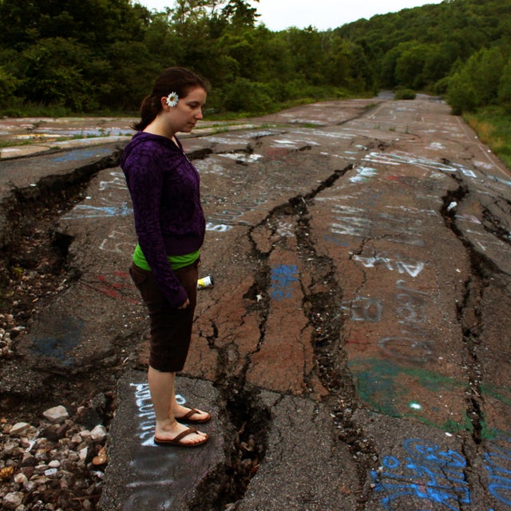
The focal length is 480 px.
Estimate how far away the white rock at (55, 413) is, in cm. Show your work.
Edge pixels: (42, 414), (69, 414)
Real size ≈ 15.2 cm
Apparent size = 69 - 42 = 27 px
Depth = focal length * real size / apparent size = 480 * 15.2 / 27 = 270.2 cm
